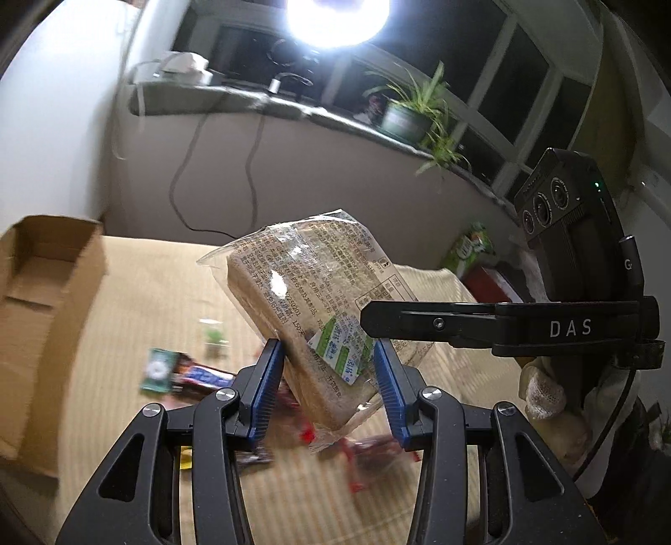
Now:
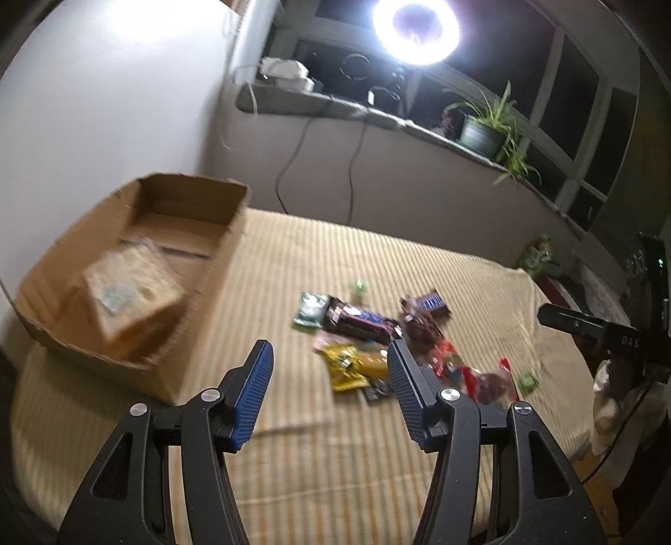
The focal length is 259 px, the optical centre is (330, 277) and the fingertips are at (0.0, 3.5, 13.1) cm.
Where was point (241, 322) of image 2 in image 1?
[94, 390]
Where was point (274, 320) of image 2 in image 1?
[122, 385]
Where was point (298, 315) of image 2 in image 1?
[144, 379]
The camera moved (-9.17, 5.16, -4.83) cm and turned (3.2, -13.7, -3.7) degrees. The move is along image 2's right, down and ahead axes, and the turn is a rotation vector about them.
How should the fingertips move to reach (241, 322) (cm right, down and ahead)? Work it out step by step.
Same point in image 1: (94, 390)
Lens distortion: too large to triangulate
Depth by eye ≈ 22.2 cm
Right of the camera ≈ -8.0 cm
Down from the camera ≈ 4.0 cm
From the fingertips = (right, down, depth) - fingertips = (-8.0, 4.0, 22.2) - (0.0, 3.5, 13.1) = (-8.0, 0.5, 9.1) cm
Would the fingertips close on that exact spot? no
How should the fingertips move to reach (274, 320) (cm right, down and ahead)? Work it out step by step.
Same point in image 1: (122, 385)
Lens distortion: too large to triangulate
Depth by eye ≈ 23.5 cm
Right of the camera ≈ -5.3 cm
Down from the camera ≈ 4.0 cm
From the fingertips = (right, down, depth) - fingertips = (-5.3, 4.0, 23.5) - (0.0, 3.5, 13.1) = (-5.3, 0.5, 10.4) cm
Would the fingertips close on that exact spot? no
